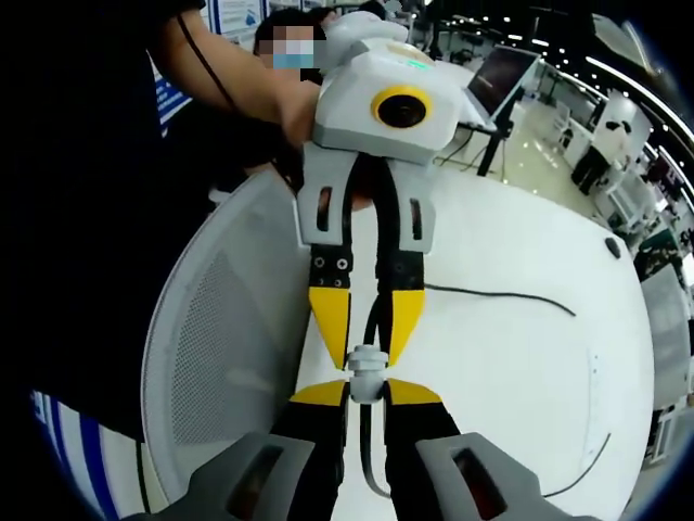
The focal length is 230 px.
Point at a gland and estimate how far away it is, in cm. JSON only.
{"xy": [367, 367], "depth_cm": 11.1}
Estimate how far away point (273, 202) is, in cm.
29.2
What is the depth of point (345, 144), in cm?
11.4
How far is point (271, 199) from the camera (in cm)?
28.7
